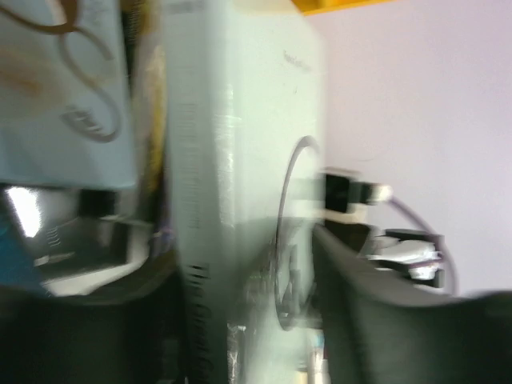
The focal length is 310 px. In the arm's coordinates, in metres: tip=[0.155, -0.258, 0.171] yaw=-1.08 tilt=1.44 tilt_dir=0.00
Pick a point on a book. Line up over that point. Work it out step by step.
Book: pixel (244, 59)
Where the gripper would land: (33, 236)
Error right in the image ≈ -0.065 m (measured parallel to the ground, though from here the point appears right of the landing spot)
Error up in the image ≈ 0.046 m
Image right, in the arm's axes = (cos(yaw), sin(yaw)) = (cos(-1.08), sin(-1.08)) = (0.471, -0.882)
Image up, in the arm's axes = (-sin(yaw), cos(yaw)) = (0.882, 0.471)
Move = error right · image right + error up · image up = -0.065 · (0.471, -0.882) + 0.046 · (0.882, 0.471) = (0.010, 0.079) m
Target = tip + move = (0.155, -0.258) + (0.010, 0.079) = (0.165, -0.179) m
Distance to move = √(0.010² + 0.079²) = 0.080 m
Already lined up (within 0.02 m)? 0.080 ≥ 0.02, so no
